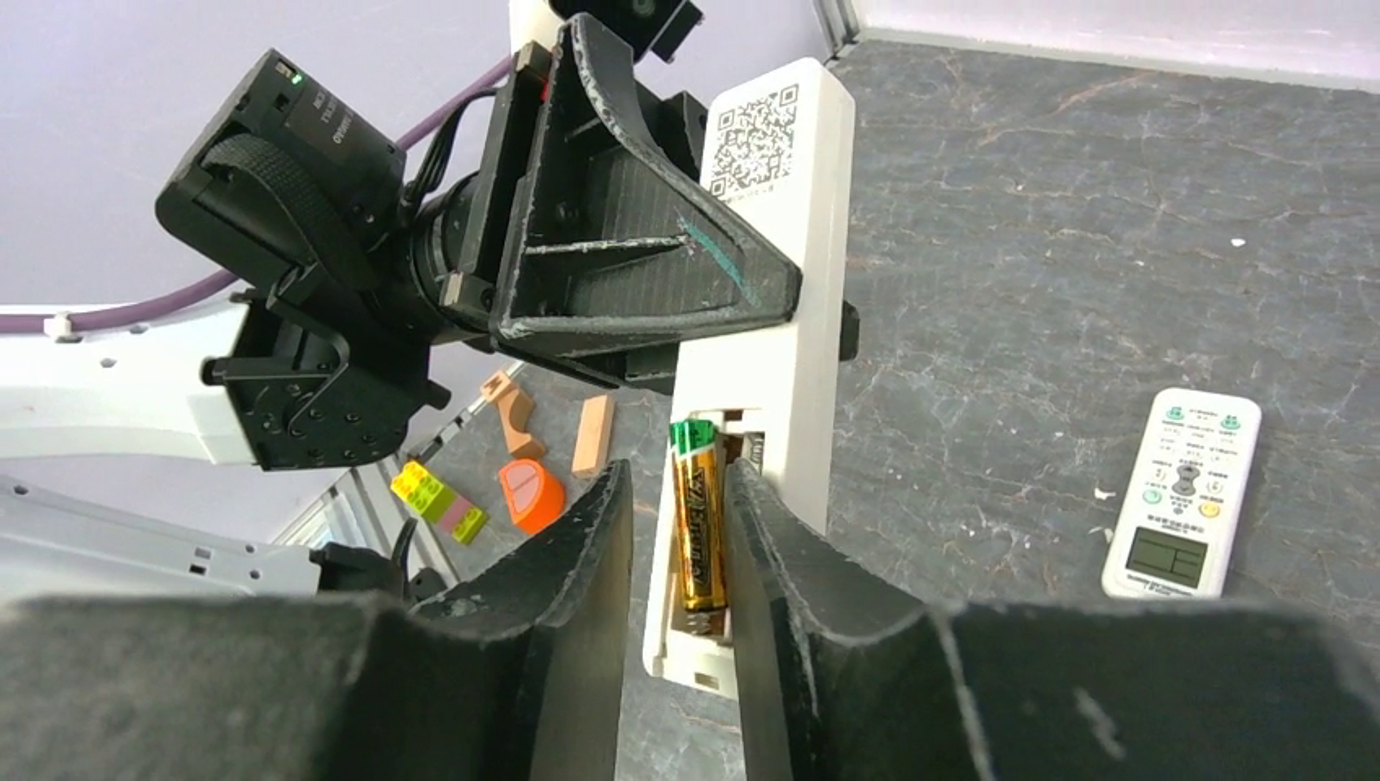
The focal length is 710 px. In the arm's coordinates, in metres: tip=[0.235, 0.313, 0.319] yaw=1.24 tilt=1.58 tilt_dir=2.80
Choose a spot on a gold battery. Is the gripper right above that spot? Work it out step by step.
Gold battery: at (697, 472)
Going straight down, the gripper lands at: (696, 491)
Gap right in the picture ≈ 0.001 m
Gap up in the picture ≈ 0.003 m
Picture right, in the arm's axes = (cos(yaw), sin(yaw)) = (cos(1.24), sin(1.24)) = (0.325, 0.946)
Picture up, in the arm's axes = (-sin(yaw), cos(yaw)) = (-0.946, 0.325)
Move = gap right * picture right + gap up * picture up = 0.001 * (0.325, 0.946) + 0.003 * (-0.946, 0.325) = (-0.003, 0.002) m
Target = tip + move = (0.235, 0.313) + (-0.003, 0.002) = (0.232, 0.315) m
Distance to move = sqrt((-0.003)^2 + 0.002^2) = 0.004 m
Lined up (within 0.02 m)? 0.004 < 0.02, so yes
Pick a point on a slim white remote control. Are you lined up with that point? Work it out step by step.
Slim white remote control: at (1180, 508)
Going straight down, the gripper lands at: (696, 491)
Gap right in the picture ≈ 0.150 m
Gap up in the picture ≈ 0.102 m (as if seen from straight overhead; perspective puts the point's pixel below the landing spot)
Picture right, in the arm's axes = (cos(yaw), sin(yaw)) = (cos(1.24), sin(1.24)) = (0.325, 0.946)
Picture up, in the arm's axes = (-sin(yaw), cos(yaw)) = (-0.946, 0.325)
Move = gap right * picture right + gap up * picture up = 0.150 * (0.325, 0.946) + 0.102 * (-0.946, 0.325) = (-0.048, 0.175) m
Target = tip + move = (0.235, 0.313) + (-0.048, 0.175) = (0.187, 0.488) m
Distance to move = sqrt((-0.048)^2 + 0.175^2) = 0.181 m
Lined up (within 0.02 m)? 0.181 >= 0.02, so no
